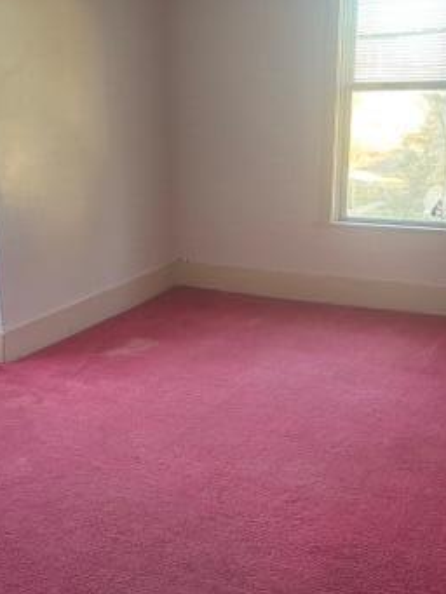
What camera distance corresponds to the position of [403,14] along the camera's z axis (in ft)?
16.0

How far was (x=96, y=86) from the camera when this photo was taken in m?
4.87

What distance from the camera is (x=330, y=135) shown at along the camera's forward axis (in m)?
5.18

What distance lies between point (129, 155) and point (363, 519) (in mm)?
3256

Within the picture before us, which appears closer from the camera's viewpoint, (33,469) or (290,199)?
(33,469)

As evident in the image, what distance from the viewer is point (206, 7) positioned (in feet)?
17.7

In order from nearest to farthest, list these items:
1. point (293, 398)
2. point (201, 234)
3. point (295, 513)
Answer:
point (295, 513)
point (293, 398)
point (201, 234)

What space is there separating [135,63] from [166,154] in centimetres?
71

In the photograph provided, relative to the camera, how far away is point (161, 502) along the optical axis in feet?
9.39

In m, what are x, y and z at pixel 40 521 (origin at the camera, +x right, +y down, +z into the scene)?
(-0.66, 0.81, 2.73)

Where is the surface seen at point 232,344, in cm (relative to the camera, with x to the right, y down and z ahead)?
(6, 28, 463)

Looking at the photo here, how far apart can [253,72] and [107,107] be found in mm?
1047

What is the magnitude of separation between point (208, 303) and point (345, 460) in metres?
2.43

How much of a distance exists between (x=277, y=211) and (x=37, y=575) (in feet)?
11.6

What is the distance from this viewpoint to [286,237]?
18.0 ft

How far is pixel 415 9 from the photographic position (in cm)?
486

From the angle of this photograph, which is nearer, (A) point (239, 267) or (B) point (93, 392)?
(B) point (93, 392)

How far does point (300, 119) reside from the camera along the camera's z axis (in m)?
5.26

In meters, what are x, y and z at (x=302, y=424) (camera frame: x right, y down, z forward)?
(0.36, 0.58, 3.54)

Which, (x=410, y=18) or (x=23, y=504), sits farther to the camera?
(x=410, y=18)

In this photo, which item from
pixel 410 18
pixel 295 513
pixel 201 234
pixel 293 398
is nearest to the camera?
pixel 295 513

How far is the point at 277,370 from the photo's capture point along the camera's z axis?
13.8 ft

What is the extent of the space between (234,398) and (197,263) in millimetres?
2159
